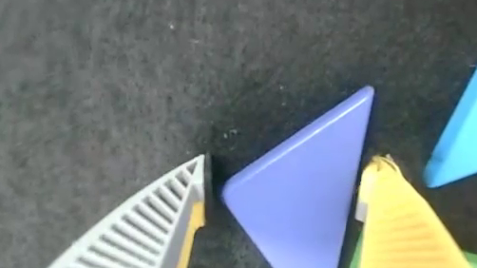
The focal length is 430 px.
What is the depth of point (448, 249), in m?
0.087
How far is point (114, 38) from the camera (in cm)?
11.2
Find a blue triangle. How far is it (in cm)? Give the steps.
Pixel: (289, 199)
Edge pixels: (227, 183), (349, 208)
Span in the image = sqrt((349 - 227)^2 + (208 - 183)^2) = 125 px
Physical span ≈ 3.2 cm
Distance from the camera = focal length * physical span / span in the image = 430 * 3.2 / 125 = 11.0 cm
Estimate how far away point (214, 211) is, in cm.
11.8
